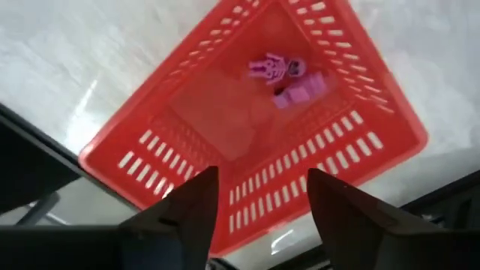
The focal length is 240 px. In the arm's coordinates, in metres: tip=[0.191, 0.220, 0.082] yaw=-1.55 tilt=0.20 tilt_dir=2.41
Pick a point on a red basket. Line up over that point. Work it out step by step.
Red basket: at (247, 135)
Where the gripper would land: (270, 117)
Gap right in the image ≈ -0.015 m
Gap up in the image ≈ -0.016 m
Image right, in the arm's axes = (cos(yaw), sin(yaw)) = (cos(-1.55), sin(-1.55)) = (0.021, -1.000)
Image up, in the arm's axes = (-sin(yaw), cos(yaw)) = (1.000, 0.021)
Move = gap right * image right + gap up * image up = -0.015 * (0.021, -1.000) + (-0.016) * (1.000, 0.021) = (-0.016, 0.015) m
New position = tip + move = (0.191, 0.220) + (-0.016, 0.015) = (0.175, 0.235) m
Distance to move = sqrt((-0.016)^2 + 0.015^2) = 0.022 m
Lined up to begin with (within 0.02 m)? 0.022 >= 0.02, so no
